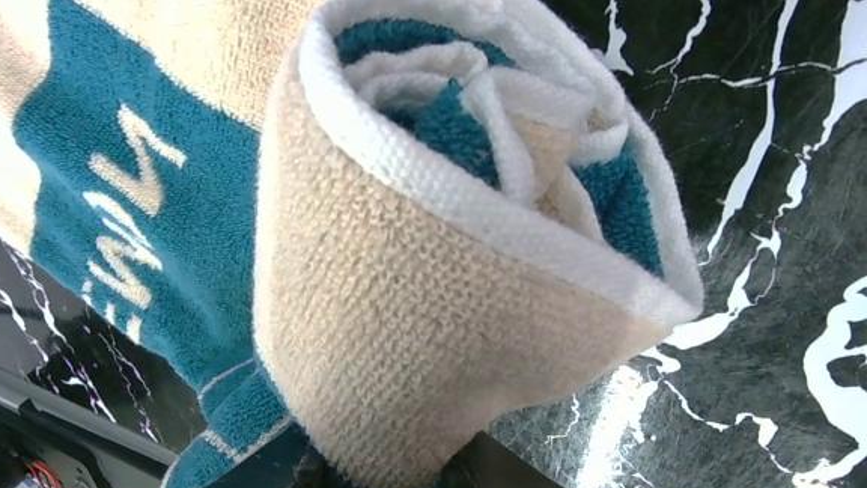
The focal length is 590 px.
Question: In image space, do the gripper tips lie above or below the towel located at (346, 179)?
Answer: below

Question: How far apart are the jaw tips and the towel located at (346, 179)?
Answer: approx. 8 centimeters

